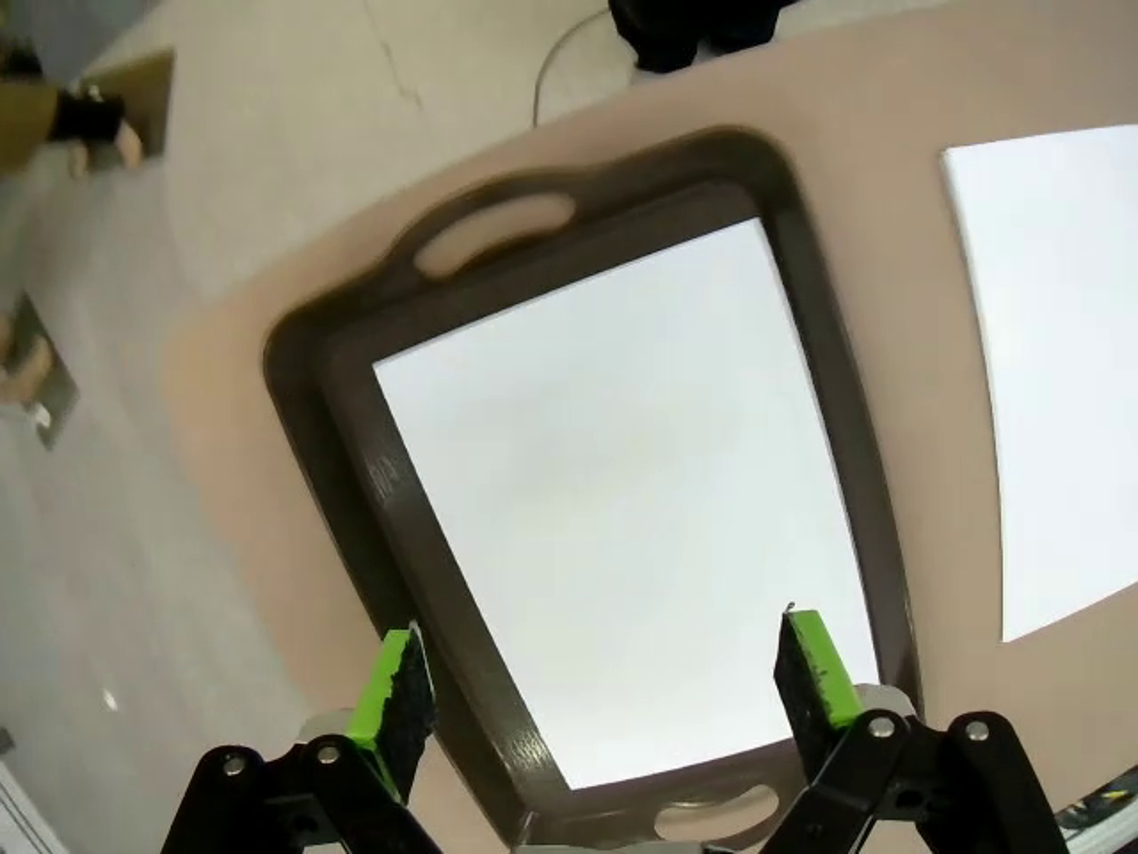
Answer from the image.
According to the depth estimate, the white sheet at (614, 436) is 33cm from the camera.
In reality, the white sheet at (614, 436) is 21cm wide.
